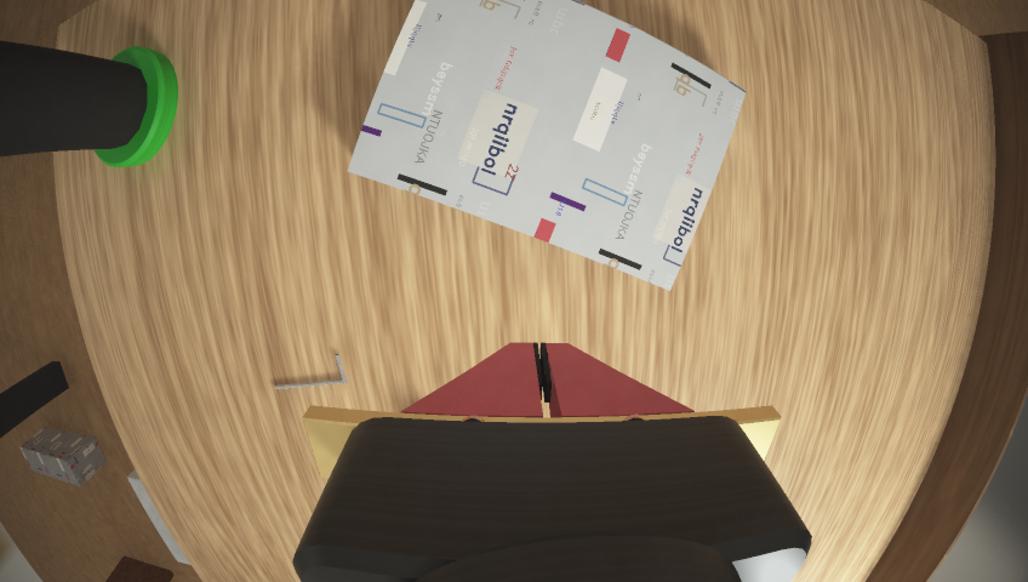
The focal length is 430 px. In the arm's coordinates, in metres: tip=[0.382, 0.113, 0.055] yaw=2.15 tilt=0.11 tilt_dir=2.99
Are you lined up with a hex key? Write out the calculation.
Hex key: at (321, 382)
Going straight down, the gripper lands at: (509, 264)
Offset right in the picture ≈ -0.133 m
Offset up in the picture ≈ -0.083 m
Picture right, in the arm's axes = (cos(yaw), sin(yaw)) = (cos(2.15), sin(2.15)) = (-0.547, 0.837)
Picture up, in the arm's axes = (-sin(yaw), cos(yaw)) = (-0.837, -0.547)
Move = offset right × picture right + offset up × picture up = -0.133 × (-0.547, 0.837) + (-0.083) × (-0.837, -0.547) = (0.142, -0.066) m
Goal = tip + move = (0.382, 0.113) + (0.142, -0.066) = (0.524, 0.047) m
Distance to move = √(0.142² + (-0.066)²) = 0.157 m
Lined up (within 0.02 m)? 0.157 ≥ 0.02, so no
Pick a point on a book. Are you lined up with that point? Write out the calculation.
Book: at (553, 127)
Going straight down, the gripper lands at: (509, 264)
Offset right in the picture ≈ 0.021 m
Offset up in the picture ≈ 0.083 m
Picture right, in the arm's axes = (cos(yaw), sin(yaw)) = (cos(2.15), sin(2.15)) = (-0.547, 0.837)
Picture up, in the arm's axes = (-sin(yaw), cos(yaw)) = (-0.837, -0.547)
Move = offset right × picture right + offset up × picture up = 0.021 × (-0.547, 0.837) + 0.083 × (-0.837, -0.547) = (-0.081, -0.028) m
Goal = tip + move = (0.382, 0.113) + (-0.081, -0.028) = (0.301, 0.085) m
Distance to move = √((-0.081)² + (-0.028)²) = 0.086 m
Lined up (within 0.02 m)? 0.086 ≥ 0.02, so no
